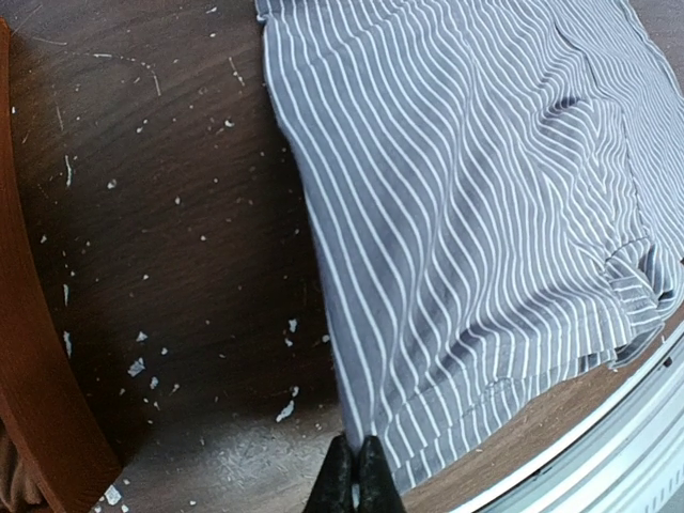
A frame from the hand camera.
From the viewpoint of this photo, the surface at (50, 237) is 0.13 meters away.
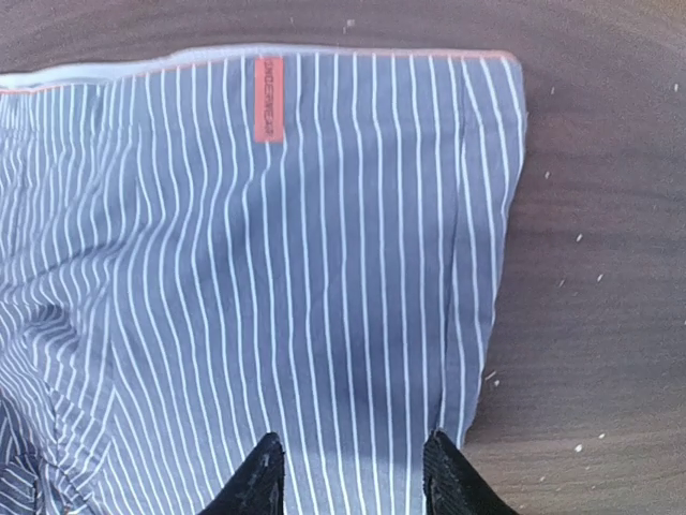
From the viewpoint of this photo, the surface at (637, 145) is 0.11 meters away.
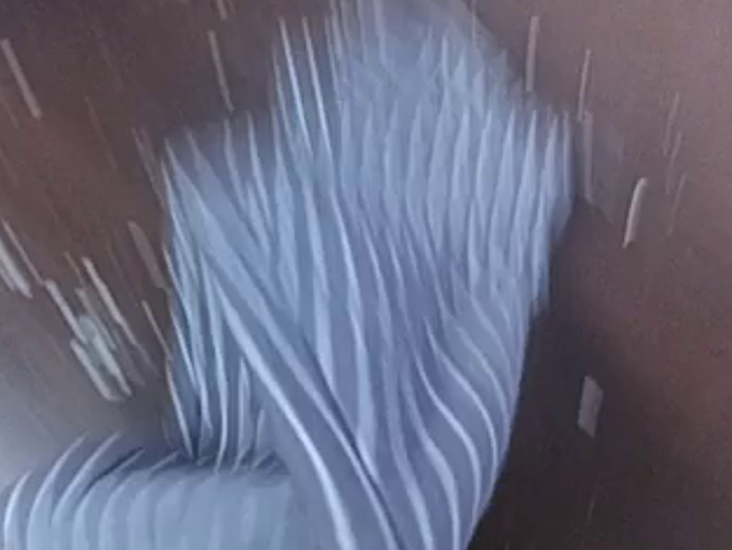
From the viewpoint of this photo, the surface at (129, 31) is 0.30 meters away.
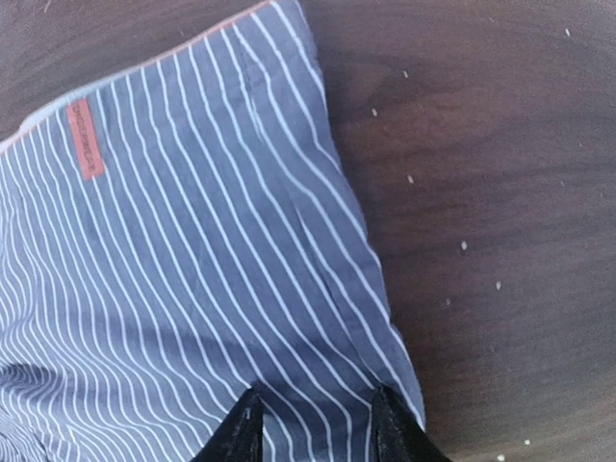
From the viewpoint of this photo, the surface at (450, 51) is 0.09 meters away.
